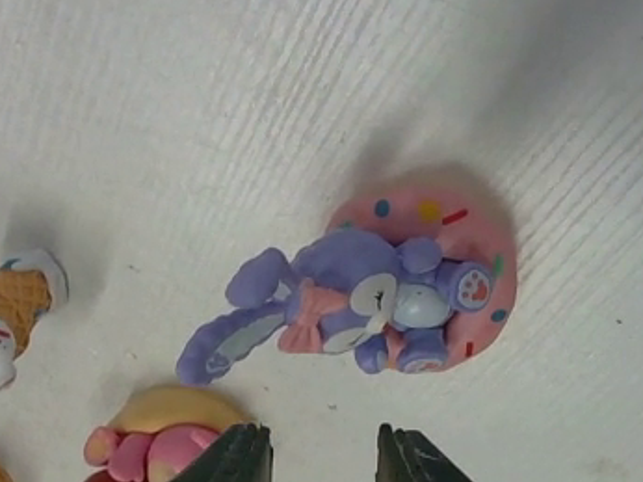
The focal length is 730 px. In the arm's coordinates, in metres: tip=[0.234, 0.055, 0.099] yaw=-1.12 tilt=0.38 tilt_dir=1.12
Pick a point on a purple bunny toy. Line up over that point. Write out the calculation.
Purple bunny toy: at (352, 285)
Going straight down, the gripper lands at: (361, 272)
Offset right in the image ≈ -0.001 m
Offset up in the image ≈ -0.003 m
Image right, in the arm's axes = (cos(yaw), sin(yaw)) = (cos(-1.12), sin(-1.12)) = (0.436, -0.900)
Image up, in the arm's axes = (-sin(yaw), cos(yaw)) = (0.900, 0.436)
Move = offset right × image right + offset up × image up = -0.001 × (0.436, -0.900) + (-0.003) × (0.900, 0.436) = (-0.003, 0.000) m
Target = tip + move = (0.234, 0.055) + (-0.003, 0.000) = (0.231, 0.055) m
Distance to move = √((-0.003)² + 0.000²) = 0.003 m
Lined up before the move (within 0.02 m)? 0.003 < 0.02, so yes
